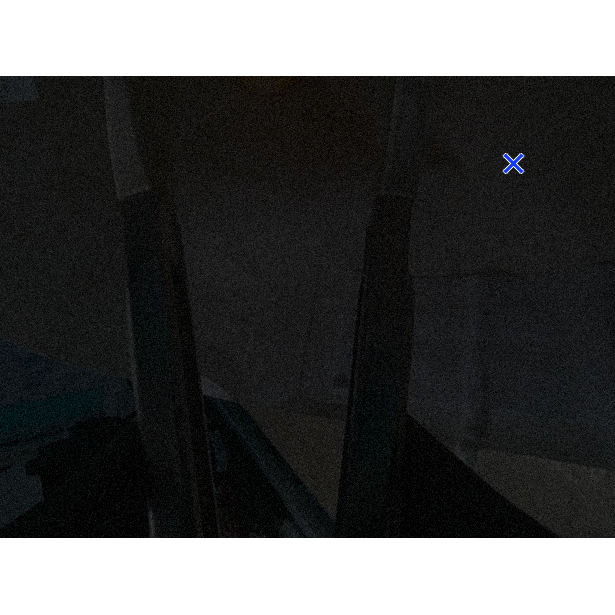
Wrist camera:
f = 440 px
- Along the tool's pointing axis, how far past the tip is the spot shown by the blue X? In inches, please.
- about 4.8 inches
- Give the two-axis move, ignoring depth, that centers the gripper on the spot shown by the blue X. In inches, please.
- right: 4.1 inches, then up: 1.3 inches
